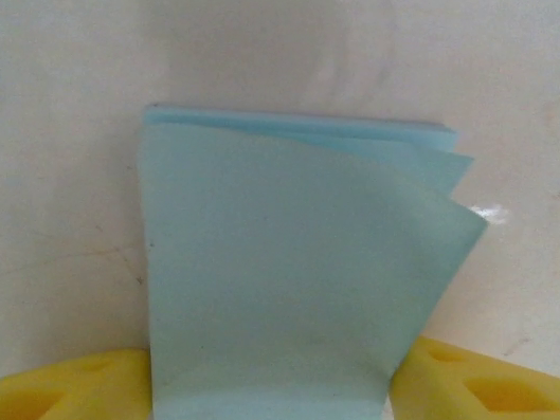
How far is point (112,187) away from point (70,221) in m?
0.010
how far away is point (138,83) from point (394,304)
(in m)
0.058
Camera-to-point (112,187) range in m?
0.068
